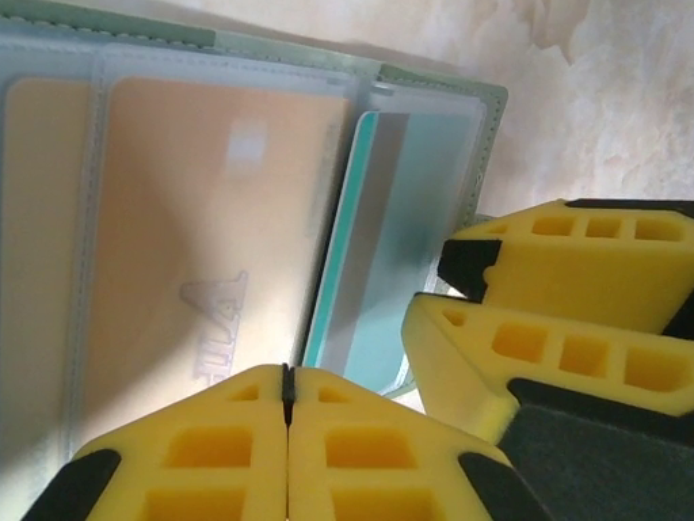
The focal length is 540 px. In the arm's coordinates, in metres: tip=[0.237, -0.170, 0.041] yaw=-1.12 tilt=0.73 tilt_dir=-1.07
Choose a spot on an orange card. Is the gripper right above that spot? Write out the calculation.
Orange card: pixel (199, 209)
Where the gripper would land: (208, 327)
Offset right in the image ≈ 0.000 m
Offset up in the image ≈ 0.027 m
Image right, in the arm's axes = (cos(yaw), sin(yaw)) = (cos(-1.12), sin(-1.12)) = (0.436, -0.900)
Image up, in the arm's axes = (-sin(yaw), cos(yaw)) = (0.900, 0.436)
Move = offset right · image right + offset up · image up = 0.000 · (0.436, -0.900) + 0.027 · (0.900, 0.436) = (0.024, 0.012) m
New position = tip + move = (0.237, -0.170) + (0.024, 0.012) = (0.261, -0.158) m
Distance to move = √(0.024² + 0.012²) = 0.027 m
Lined up (within 0.02 m)? 0.027 ≥ 0.02, so no
